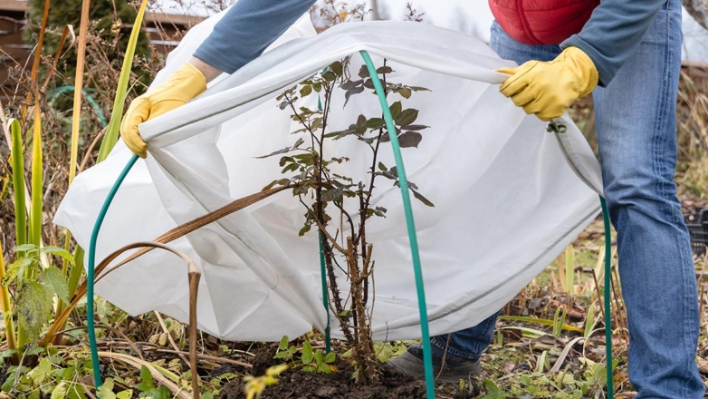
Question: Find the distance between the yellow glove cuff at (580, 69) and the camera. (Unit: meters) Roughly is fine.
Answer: 2.05 m.

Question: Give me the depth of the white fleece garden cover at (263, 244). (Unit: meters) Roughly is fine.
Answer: 2.24 m.

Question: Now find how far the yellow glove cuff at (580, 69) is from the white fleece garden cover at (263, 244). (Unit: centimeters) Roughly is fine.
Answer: 77 cm.

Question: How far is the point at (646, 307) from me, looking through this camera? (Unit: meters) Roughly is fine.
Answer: 2.15 m.

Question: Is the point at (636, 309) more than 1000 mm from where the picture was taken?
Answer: Yes.

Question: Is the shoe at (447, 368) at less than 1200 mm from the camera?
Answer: No.

